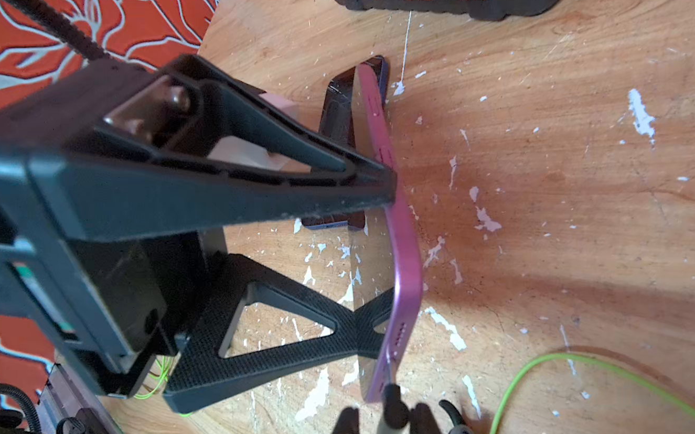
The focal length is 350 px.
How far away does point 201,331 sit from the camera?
16.1 cm

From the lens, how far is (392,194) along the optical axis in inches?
4.44

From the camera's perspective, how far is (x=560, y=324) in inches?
6.07

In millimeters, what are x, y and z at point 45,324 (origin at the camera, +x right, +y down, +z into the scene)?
(-95, 32, 123)

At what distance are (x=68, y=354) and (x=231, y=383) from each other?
54mm

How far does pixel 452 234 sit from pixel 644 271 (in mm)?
97

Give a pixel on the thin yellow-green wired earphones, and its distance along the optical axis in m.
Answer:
(686,407), 0.117 m

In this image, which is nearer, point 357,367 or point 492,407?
point 492,407

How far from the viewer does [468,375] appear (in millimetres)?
175

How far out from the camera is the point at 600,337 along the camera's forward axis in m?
0.142

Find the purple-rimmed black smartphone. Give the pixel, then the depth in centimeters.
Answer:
(400, 243), 10.6 centimeters

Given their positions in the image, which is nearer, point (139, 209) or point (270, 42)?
point (139, 209)

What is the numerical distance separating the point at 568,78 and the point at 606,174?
0.064 m

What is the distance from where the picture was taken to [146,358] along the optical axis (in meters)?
0.161

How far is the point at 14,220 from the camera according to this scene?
0.096 meters

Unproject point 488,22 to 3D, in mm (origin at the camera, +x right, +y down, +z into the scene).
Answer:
(105, -134, 253)

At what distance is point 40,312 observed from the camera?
0.391 ft

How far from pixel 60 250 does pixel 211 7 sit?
0.851 meters

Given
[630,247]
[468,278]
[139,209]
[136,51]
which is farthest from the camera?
[136,51]
